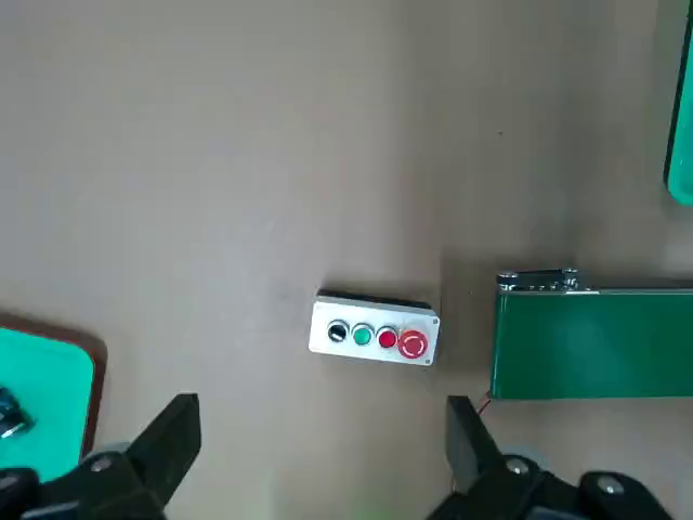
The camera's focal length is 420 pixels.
Prompt: How far is the fingertip position from the green button @ [362, 336]?
Response: about 15.8 inches

Prompt: If you want to line up with the red button @ [413, 341], is it a left or a right move?
Response: right

Prompt: How far forward must the end effector still travel before its fingertips come level with the red button @ [413, 341]?
Response: about 15.1 inches

